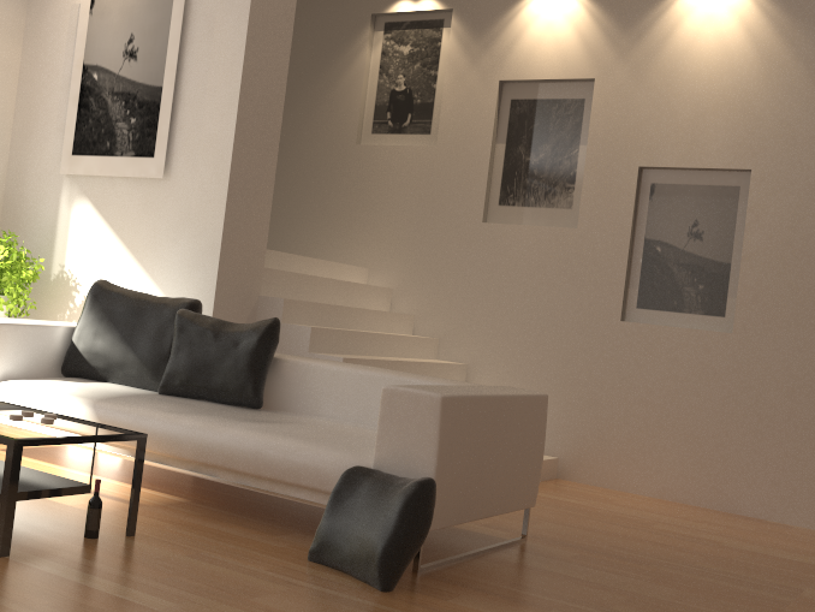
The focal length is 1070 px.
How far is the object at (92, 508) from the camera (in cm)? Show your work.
Endpoints: (98, 479), (91, 538)
Physical span ≈ 24.2 cm
Span in pixels = √((98 − 91)² + (538 − 479)²) = 59 px
Distance = focal length × physical span / span in pixels = 1070 × 24.2 / 59 = 438.9 cm
